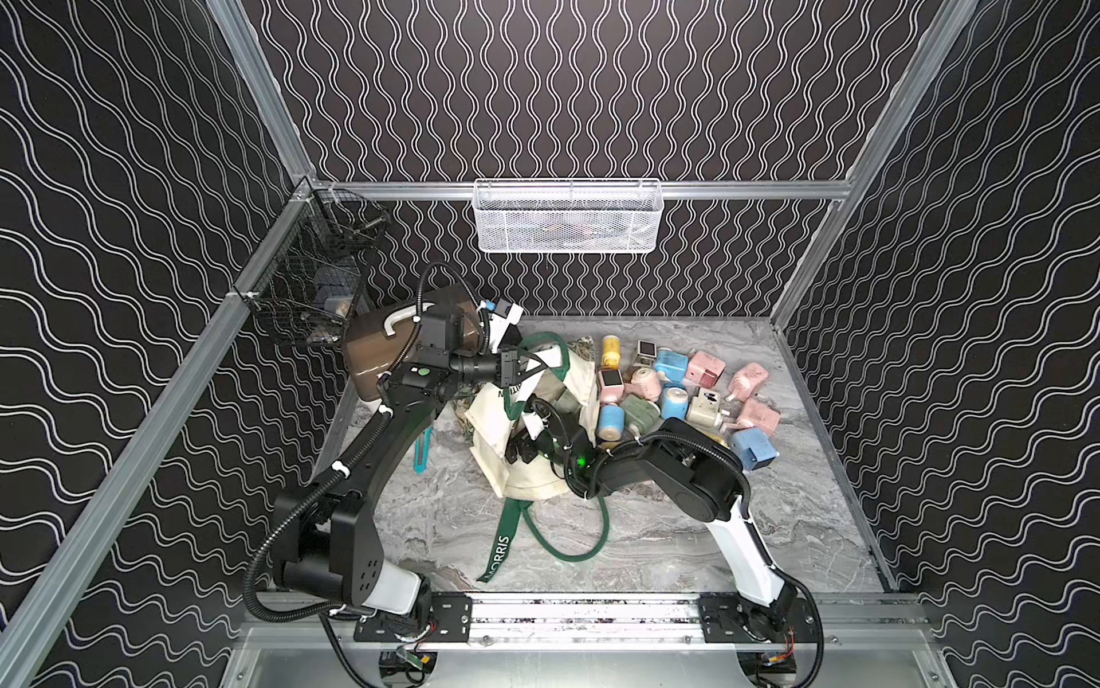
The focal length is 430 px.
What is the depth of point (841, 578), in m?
0.806
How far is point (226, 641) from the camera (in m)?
0.728
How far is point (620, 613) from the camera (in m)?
0.772
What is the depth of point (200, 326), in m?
0.665
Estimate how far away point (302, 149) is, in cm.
88.5
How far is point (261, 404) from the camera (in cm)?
80.2
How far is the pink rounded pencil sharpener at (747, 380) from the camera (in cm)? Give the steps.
Endpoints: (731, 396), (763, 364)
True size: about 10.4 cm
Apparent size = sqrt((763 - 731)^2 + (396 - 364)^2) = 45 px
Depth = focal length * true size / apparent size = 430 * 10.4 / 45 = 99.4 cm
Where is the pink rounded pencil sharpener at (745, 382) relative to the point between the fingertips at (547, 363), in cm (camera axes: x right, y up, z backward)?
46.2, -4.4, -24.5
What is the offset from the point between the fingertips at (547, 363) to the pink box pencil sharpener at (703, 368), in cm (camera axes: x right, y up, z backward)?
38.1, -1.1, -29.5
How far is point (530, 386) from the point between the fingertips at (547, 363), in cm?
5.1
